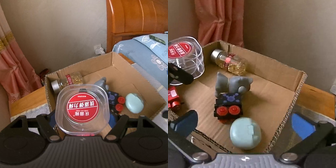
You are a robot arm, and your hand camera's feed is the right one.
Straight-line distance, the box located at x=270, y=70 to the pale teal oval case located at x=246, y=134: 18.8 centimetres.
The camera sees the pale teal oval case located at x=246, y=134 at a depth of 22.9 centimetres.
In terms of distance to the camera, between the box located at x=270, y=70 and the red toy located at x=172, y=97 the larger belongs to the box.
The span of the pale teal oval case located at x=246, y=134 from edge to edge is 5.2 centimetres.
